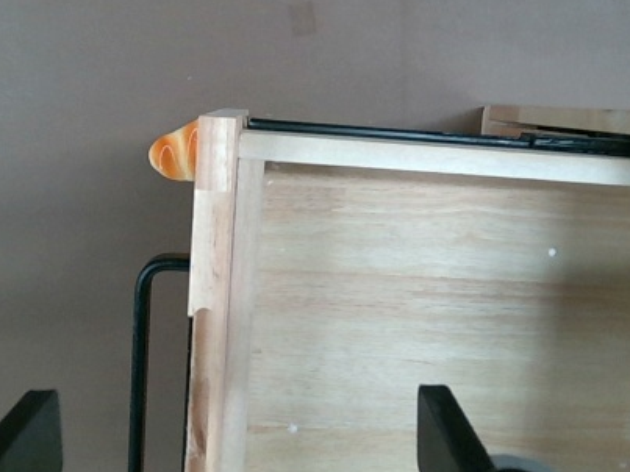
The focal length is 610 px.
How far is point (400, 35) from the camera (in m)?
0.567
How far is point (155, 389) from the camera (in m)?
0.602
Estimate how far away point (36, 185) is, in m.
0.574
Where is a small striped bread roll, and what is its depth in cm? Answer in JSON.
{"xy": [172, 153], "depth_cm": 54.7}
